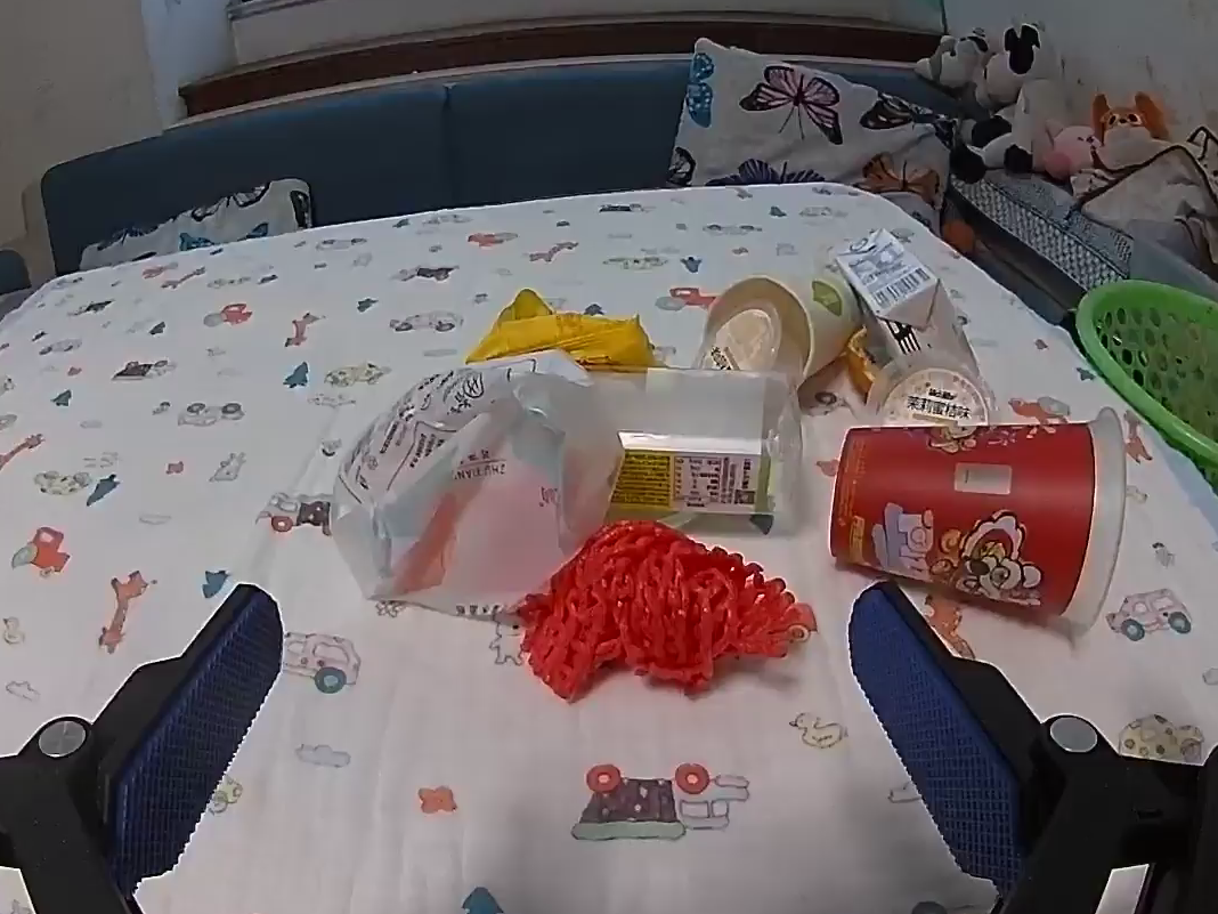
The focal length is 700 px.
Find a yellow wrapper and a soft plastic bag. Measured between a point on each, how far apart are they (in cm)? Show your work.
Yellow wrapper: pixel (526, 324), depth: about 32.8 cm
Soft plastic bag: pixel (476, 484), depth: about 24.7 cm
Difference across the image: about 6.6 cm
Depth difference = 32.8 - 24.7 = 8.1 cm
Total distance = sqrt(difference across the image^2 + depth difference^2) = sqrt(6.6^2 + 8.1^2) = 10.4 cm
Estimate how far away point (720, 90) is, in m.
1.264
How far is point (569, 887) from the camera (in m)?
0.177
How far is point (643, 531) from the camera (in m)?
0.236
